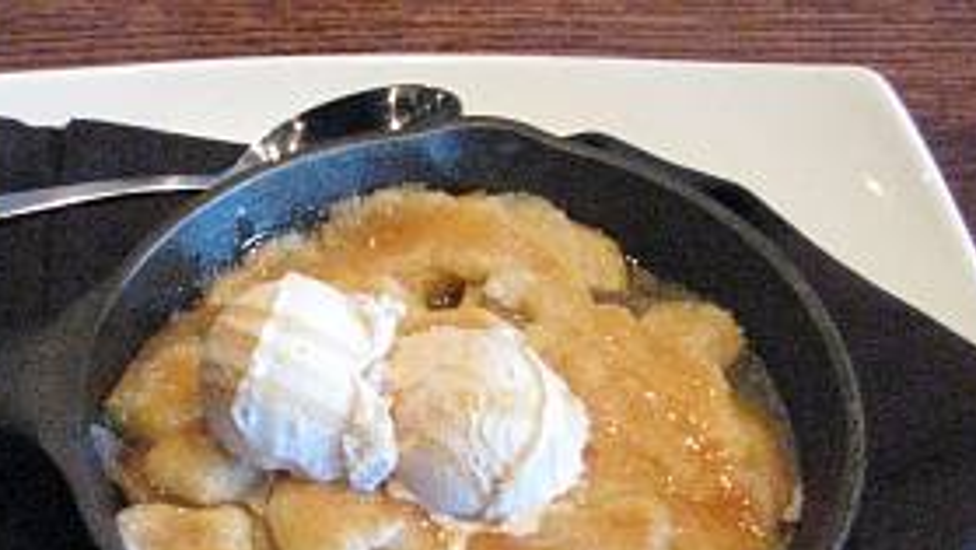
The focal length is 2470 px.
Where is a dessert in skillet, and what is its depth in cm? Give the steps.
Position in the image: (456, 464)
Opposite edges: (113, 422), (792, 506)
Apparent size = sqrt((792 - 113)^2 + (506 - 422)^2) = 684 px
Actual size ≈ 14.8 cm
Depth = focal length * actual size / apparent size = 2470 * 14.8 / 684 = 53.4 cm
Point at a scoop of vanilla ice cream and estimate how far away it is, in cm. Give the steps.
Position in the image: (302, 380)
Opposite edges: (246, 292), (372, 488)
Apparent size = sqrt((372 - 246)^2 + (488 - 292)^2) = 233 px
Actual size ≈ 5.0 cm
Depth = focal length * actual size / apparent size = 2470 * 5.0 / 233 = 53.0 cm
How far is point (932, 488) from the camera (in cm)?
54.5
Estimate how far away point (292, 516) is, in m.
0.53
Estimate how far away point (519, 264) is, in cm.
58.0
